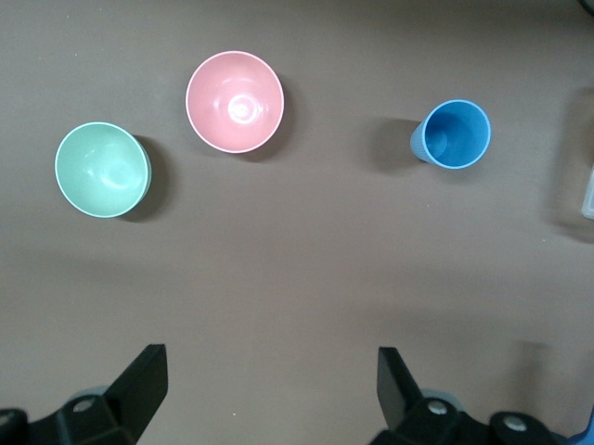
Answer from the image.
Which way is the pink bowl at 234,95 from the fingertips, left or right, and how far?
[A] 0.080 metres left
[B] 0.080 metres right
A
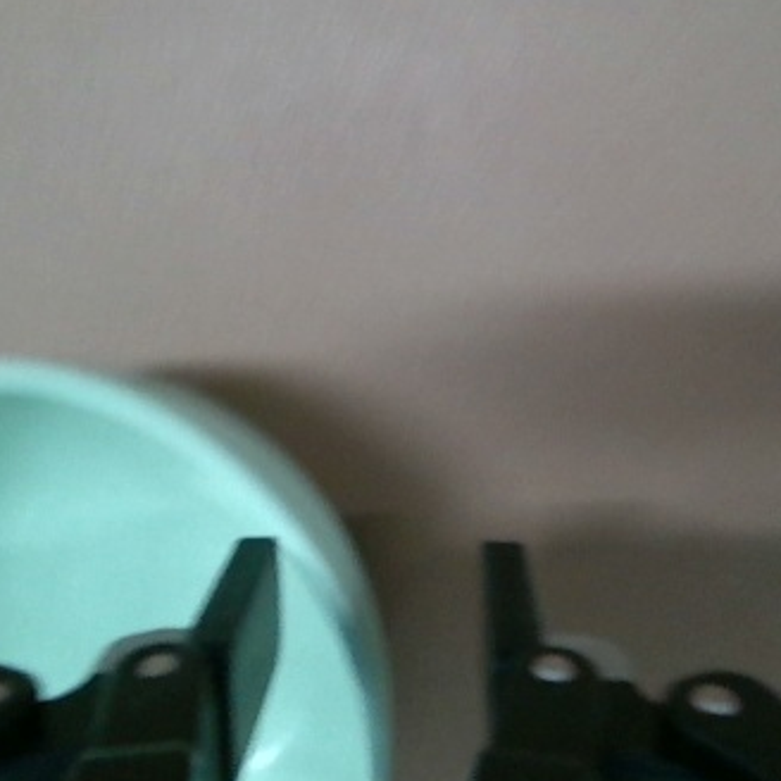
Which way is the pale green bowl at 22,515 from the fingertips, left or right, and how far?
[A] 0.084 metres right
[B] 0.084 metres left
B
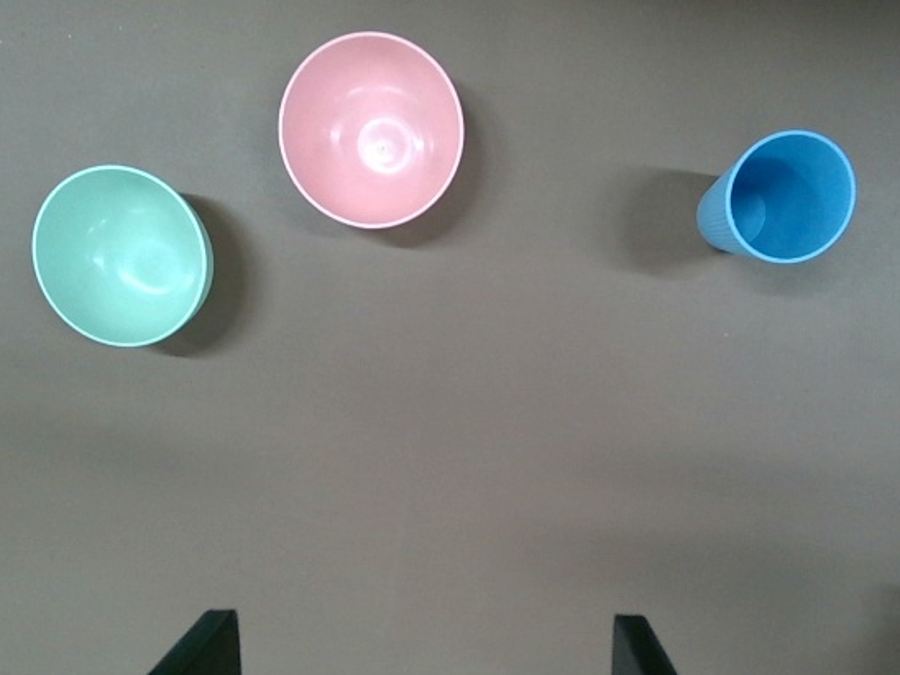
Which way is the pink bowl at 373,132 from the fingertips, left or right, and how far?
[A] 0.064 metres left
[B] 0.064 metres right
A
